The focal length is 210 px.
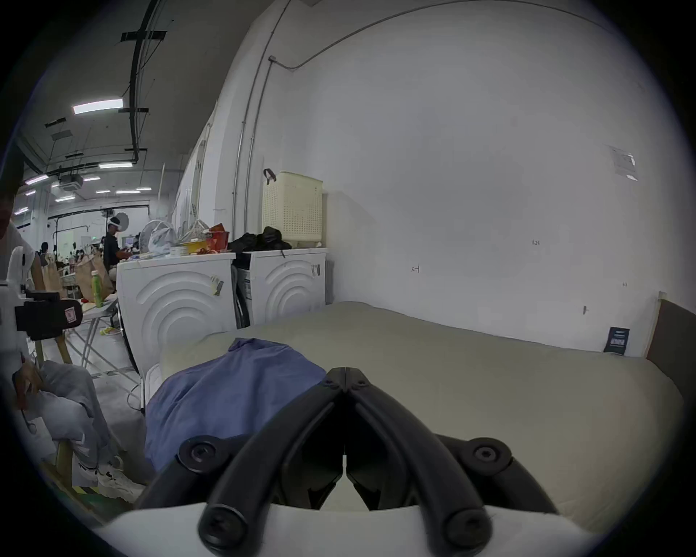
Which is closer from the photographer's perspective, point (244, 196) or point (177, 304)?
point (177, 304)

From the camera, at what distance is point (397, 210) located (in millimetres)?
1159

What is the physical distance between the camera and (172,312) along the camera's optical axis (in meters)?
0.67

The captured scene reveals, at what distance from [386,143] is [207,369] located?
1.48m

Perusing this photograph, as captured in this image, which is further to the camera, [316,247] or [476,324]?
[316,247]

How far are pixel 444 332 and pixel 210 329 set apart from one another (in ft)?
3.65

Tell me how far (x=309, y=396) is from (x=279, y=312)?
1136 mm

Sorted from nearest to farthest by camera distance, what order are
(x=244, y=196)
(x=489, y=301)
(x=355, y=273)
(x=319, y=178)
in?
(x=489, y=301) → (x=355, y=273) → (x=319, y=178) → (x=244, y=196)

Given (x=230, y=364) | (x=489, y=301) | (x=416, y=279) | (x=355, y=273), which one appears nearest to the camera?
(x=230, y=364)

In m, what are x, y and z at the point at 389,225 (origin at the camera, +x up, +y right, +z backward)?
(0.324, 0.254, -1.208)

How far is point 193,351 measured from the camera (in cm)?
58.3

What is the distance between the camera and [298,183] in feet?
4.03

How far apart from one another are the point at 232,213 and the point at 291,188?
81.7cm

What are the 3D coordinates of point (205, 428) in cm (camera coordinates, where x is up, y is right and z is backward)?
(-31.7, -30.2, -29.0)

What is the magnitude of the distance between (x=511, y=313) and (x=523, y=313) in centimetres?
6.5

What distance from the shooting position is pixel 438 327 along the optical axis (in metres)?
0.95

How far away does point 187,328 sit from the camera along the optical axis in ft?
2.39

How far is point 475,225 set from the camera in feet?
2.92

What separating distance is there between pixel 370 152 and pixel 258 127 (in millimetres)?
1311

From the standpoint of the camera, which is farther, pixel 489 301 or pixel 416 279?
pixel 416 279

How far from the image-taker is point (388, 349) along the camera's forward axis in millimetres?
744

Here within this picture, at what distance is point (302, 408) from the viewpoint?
7.0 cm

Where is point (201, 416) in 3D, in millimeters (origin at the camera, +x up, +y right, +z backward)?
(-308, -330, -315)
